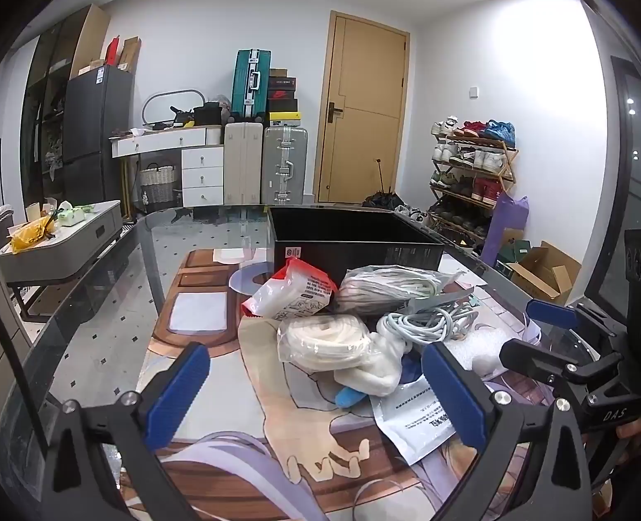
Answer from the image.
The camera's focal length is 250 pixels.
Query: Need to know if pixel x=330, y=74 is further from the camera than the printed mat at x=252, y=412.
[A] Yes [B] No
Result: A
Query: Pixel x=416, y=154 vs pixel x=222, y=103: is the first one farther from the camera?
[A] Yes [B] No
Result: A
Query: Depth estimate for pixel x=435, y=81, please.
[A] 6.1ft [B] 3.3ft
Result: A
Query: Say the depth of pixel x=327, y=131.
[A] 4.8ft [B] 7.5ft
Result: B
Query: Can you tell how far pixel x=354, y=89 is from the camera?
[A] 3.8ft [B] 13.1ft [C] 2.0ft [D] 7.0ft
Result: D
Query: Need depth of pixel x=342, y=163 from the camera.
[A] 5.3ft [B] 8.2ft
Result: B
